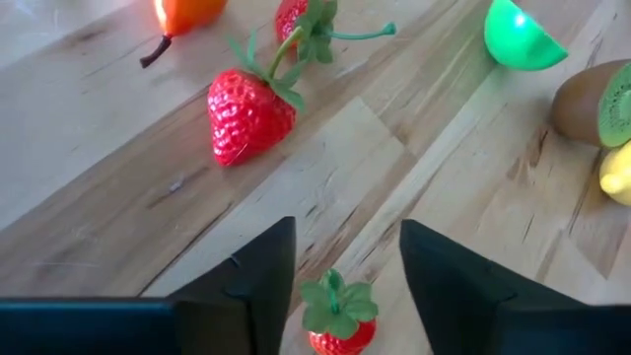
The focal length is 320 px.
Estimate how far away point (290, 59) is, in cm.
14.1
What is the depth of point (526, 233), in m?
0.169
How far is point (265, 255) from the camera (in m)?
0.075
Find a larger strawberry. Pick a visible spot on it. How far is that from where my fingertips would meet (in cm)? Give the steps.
Where the fingertips would meet: at (347, 235), depth: about 11.0 cm
Larger strawberry: at (254, 103), depth: about 10.6 cm
Forward = object depth - fingertip depth = 10.6 - 11.0 = -0.4 cm
Right of the fingertips: about -3.1 cm
Down from the fingertips: about -4.5 cm
Total distance = sqrt(forward^2 + right^2 + down^2) = sqrt((-0.4)^2 + (-3.1)^2 + (-4.5)^2) = 5.5 cm
